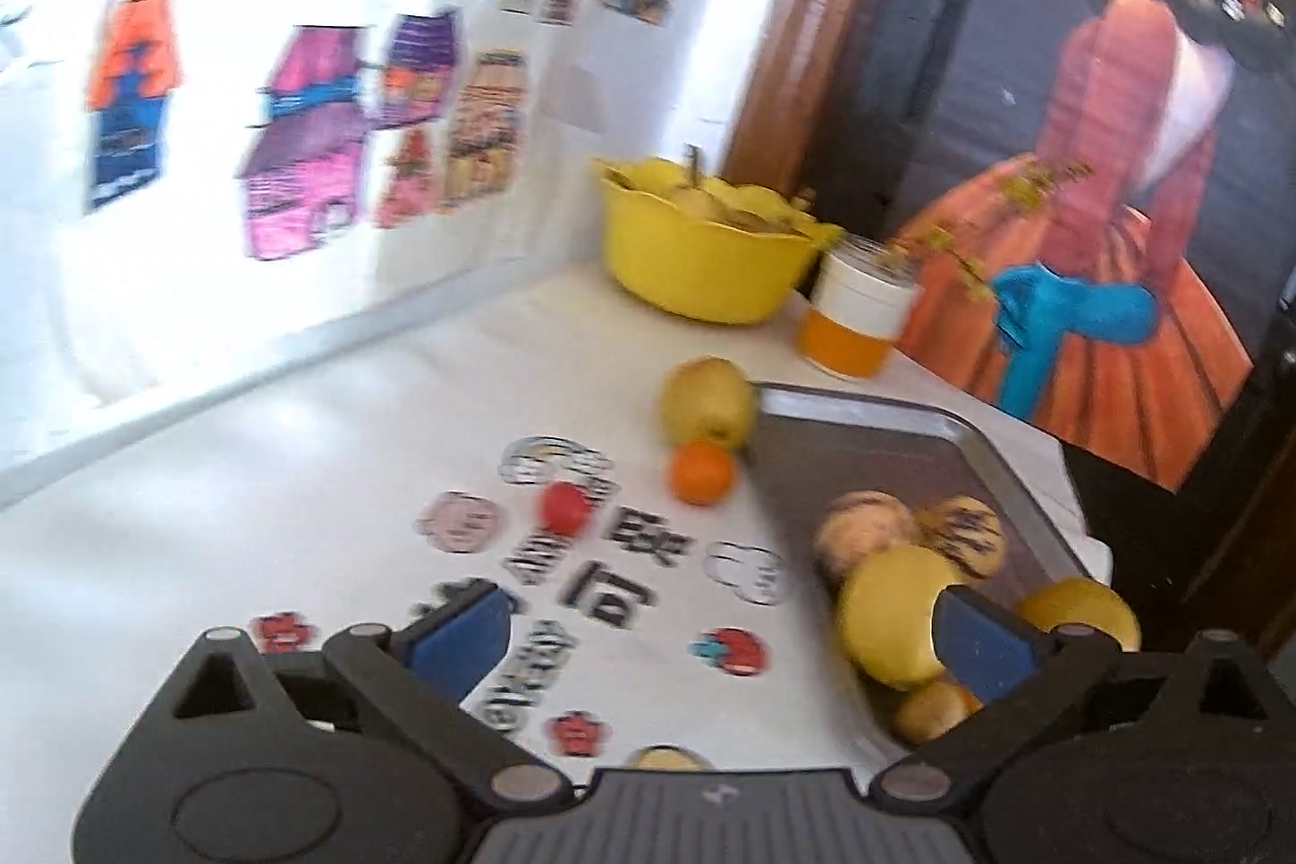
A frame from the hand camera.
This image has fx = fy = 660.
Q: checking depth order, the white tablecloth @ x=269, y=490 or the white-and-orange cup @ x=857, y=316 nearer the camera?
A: The white tablecloth.
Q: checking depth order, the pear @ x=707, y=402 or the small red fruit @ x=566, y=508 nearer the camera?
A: The small red fruit.
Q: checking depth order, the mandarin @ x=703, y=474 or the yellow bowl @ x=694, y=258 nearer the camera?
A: The mandarin.
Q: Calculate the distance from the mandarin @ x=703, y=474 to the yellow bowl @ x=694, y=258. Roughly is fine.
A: Roughly 22 centimeters.
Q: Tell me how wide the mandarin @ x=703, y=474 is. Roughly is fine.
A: Roughly 3 centimeters.
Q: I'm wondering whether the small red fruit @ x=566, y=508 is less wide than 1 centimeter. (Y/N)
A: N.
